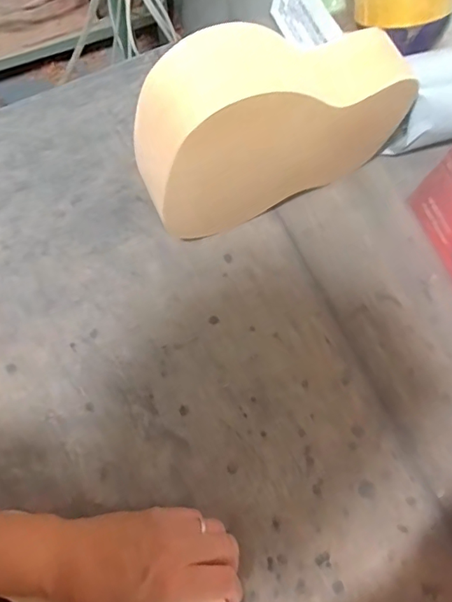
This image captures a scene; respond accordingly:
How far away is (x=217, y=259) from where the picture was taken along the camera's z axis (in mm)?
525

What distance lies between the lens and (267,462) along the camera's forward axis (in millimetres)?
472

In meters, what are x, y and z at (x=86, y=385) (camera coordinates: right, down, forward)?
(-0.145, 0.088, 0.493)

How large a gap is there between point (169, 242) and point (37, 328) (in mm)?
170

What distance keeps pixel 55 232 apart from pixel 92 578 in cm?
35.6

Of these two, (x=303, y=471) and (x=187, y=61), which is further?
(x=303, y=471)

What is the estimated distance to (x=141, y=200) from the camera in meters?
0.544

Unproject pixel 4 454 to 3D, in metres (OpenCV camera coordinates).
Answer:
(-0.220, 0.153, 0.469)

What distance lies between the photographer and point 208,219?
0.488 meters

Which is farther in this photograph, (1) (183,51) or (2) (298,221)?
(2) (298,221)

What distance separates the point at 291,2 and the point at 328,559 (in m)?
0.615

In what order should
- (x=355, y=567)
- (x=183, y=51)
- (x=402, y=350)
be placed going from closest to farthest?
(x=183, y=51), (x=355, y=567), (x=402, y=350)

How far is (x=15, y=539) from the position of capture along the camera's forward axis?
34.4cm

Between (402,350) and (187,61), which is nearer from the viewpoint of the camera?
(187,61)

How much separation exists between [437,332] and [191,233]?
0.934ft

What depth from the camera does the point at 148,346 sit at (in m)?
0.502

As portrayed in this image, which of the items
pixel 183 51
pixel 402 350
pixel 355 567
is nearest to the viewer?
pixel 183 51

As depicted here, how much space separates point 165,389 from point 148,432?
47 millimetres

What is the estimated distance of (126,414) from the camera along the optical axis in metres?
0.484

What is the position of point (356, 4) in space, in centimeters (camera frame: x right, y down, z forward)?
(14.6, -33.2, 52.8)

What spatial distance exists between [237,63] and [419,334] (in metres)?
0.327

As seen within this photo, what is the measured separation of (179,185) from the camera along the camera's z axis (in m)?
0.402

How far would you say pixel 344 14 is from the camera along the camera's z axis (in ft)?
1.774
